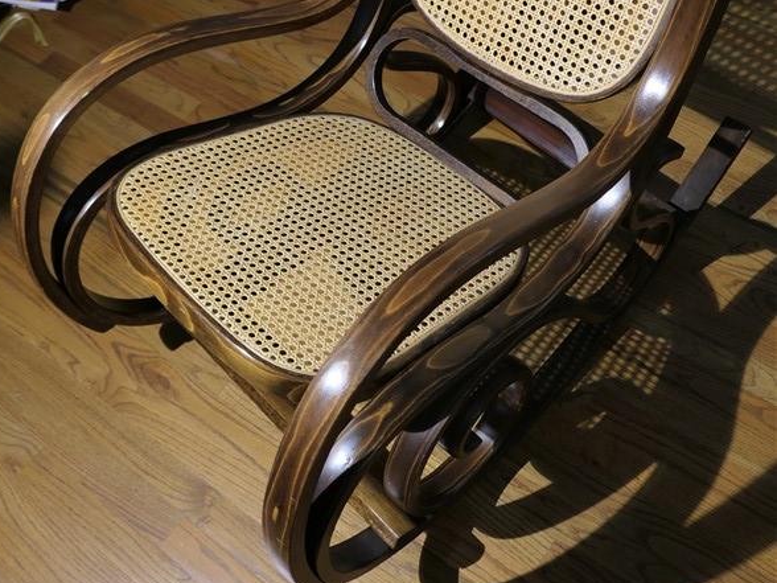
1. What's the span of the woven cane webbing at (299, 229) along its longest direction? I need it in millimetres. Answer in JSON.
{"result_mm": 429}
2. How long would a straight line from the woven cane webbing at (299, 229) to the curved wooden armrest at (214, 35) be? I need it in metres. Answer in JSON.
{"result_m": 0.237}
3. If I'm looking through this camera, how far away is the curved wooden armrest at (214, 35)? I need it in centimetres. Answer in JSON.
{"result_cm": 141.2}
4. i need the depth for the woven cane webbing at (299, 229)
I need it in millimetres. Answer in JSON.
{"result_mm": 1384}
